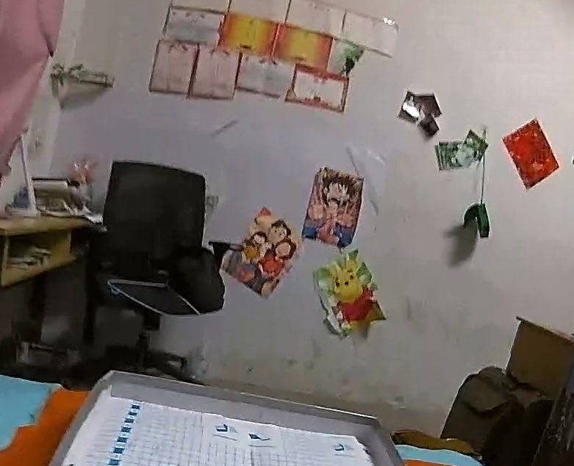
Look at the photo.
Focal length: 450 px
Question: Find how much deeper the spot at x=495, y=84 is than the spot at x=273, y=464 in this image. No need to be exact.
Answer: My estimate is 6 feet.

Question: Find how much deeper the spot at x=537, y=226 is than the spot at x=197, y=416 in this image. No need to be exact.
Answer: My estimate is 6 feet.

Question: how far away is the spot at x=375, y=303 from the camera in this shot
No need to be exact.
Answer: About 8 feet.

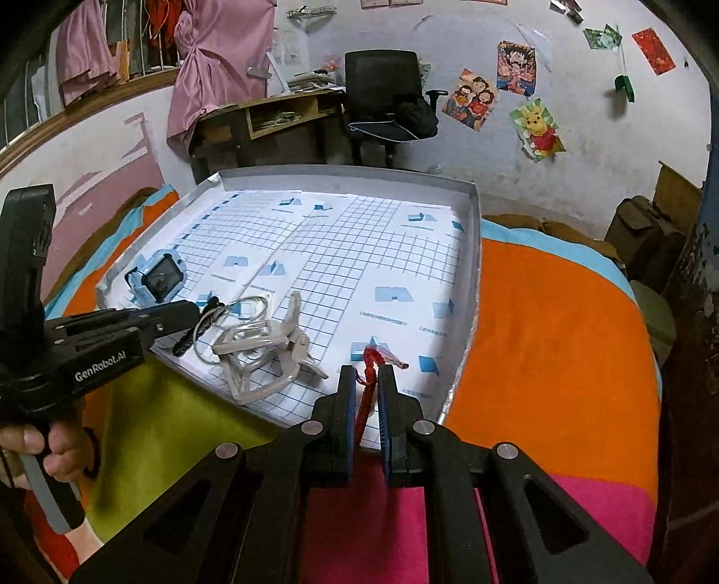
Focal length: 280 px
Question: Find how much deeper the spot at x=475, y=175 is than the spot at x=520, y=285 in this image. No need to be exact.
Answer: My estimate is 5 feet.

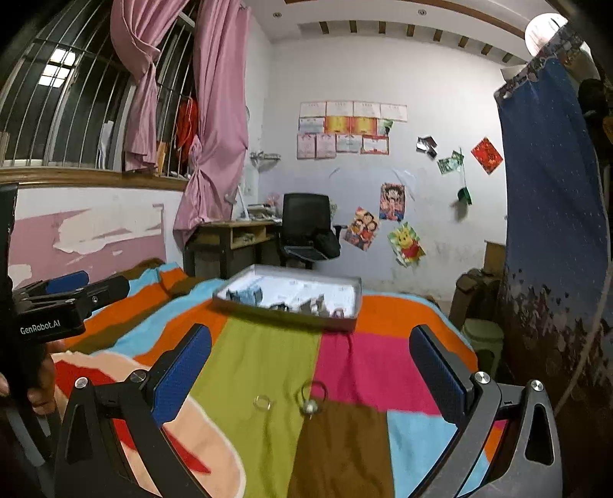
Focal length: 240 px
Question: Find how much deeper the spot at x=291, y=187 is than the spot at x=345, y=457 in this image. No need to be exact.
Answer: My estimate is 7 feet.

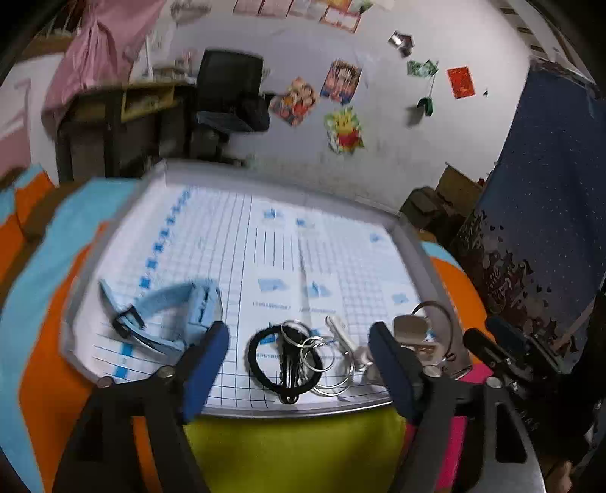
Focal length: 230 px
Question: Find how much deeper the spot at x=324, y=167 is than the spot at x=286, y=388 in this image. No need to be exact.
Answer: My estimate is 6 feet.

